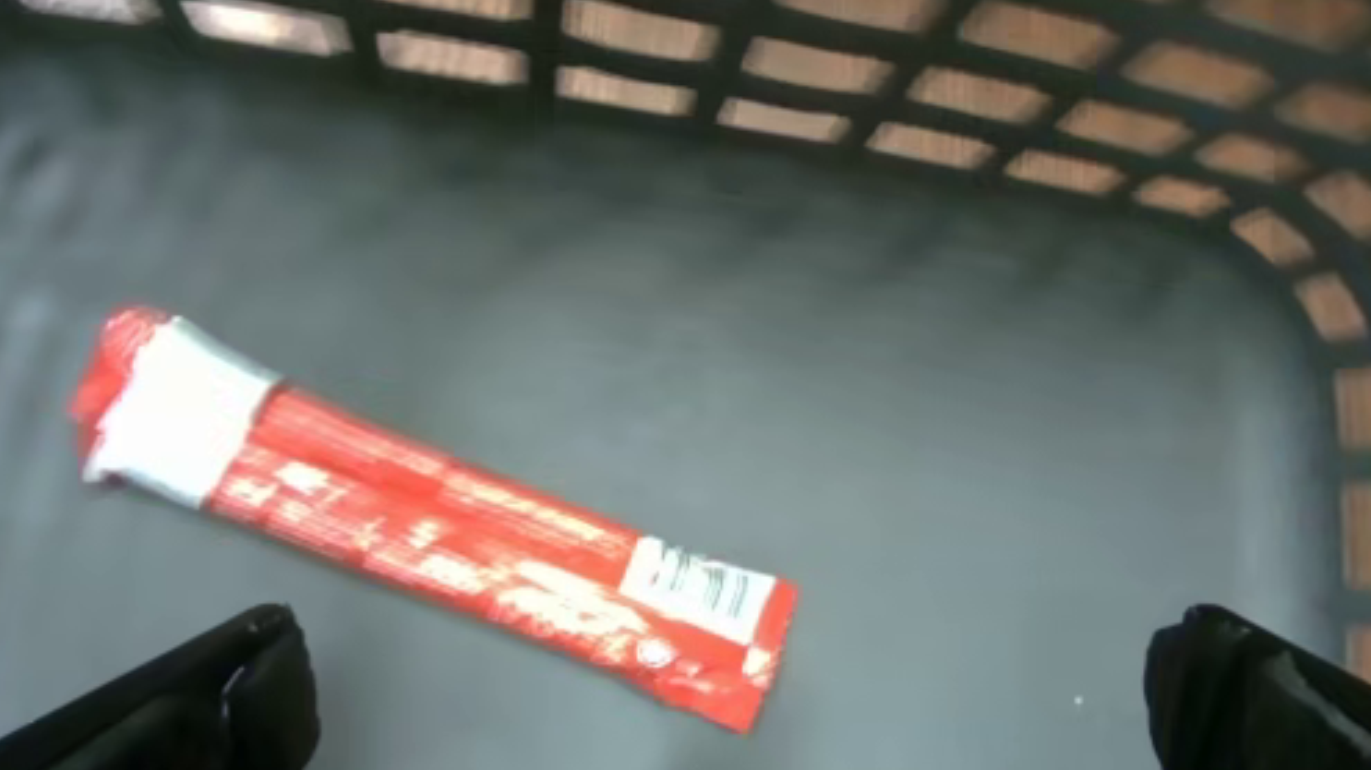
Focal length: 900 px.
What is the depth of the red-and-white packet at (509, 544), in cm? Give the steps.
True size ≈ 15.8 cm
Edge pixels: (84, 379), (778, 649)
Size in pixels = √((778 − 84)² + (649 − 379)²) = 745 px
Distance from the camera = focal length × true size / size in pixels = 900 × 15.8 / 745 = 19.1 cm
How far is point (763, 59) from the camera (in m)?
0.179
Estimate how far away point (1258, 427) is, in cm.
23.7
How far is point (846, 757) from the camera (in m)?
0.206
